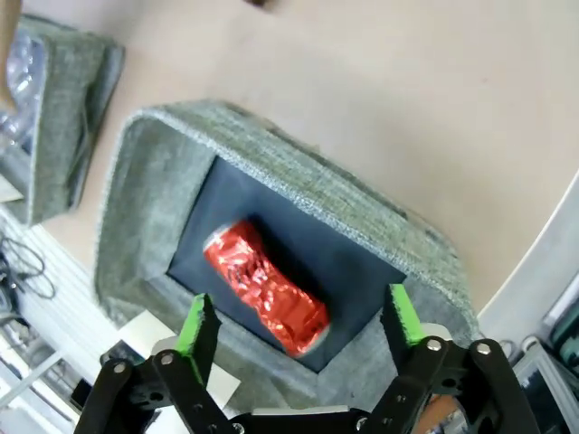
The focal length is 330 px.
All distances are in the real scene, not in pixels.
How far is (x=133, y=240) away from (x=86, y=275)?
1.235ft

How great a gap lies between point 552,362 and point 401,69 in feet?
4.47

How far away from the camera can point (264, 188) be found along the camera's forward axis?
11.18 inches

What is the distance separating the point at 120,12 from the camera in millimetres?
272

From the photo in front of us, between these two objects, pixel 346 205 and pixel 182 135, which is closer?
pixel 346 205

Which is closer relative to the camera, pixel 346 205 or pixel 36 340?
pixel 346 205

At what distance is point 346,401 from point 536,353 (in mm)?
1263

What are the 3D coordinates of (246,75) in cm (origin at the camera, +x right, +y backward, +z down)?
(-4.1, -26.6, -12.8)

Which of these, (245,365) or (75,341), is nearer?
(245,365)

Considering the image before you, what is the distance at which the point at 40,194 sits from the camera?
0.28 m

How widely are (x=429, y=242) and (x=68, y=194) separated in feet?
1.28

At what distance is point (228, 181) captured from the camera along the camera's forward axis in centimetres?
29.0

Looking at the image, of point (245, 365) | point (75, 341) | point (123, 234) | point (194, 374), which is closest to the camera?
point (194, 374)

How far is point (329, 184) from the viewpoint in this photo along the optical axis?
221mm

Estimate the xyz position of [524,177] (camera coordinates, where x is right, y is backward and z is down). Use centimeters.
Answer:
(19.6, -23.1, -3.8)

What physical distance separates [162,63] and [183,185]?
0.13 meters

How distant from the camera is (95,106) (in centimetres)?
29.1

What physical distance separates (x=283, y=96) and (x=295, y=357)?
10.27 inches

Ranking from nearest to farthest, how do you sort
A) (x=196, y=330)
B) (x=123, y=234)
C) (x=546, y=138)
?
(x=196, y=330)
(x=546, y=138)
(x=123, y=234)

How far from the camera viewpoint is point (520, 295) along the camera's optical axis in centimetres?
105.2

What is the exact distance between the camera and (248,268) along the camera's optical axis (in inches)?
10.86

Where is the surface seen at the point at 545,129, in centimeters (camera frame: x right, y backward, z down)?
(21.6, -21.5, -8.0)

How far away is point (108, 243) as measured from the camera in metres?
0.27
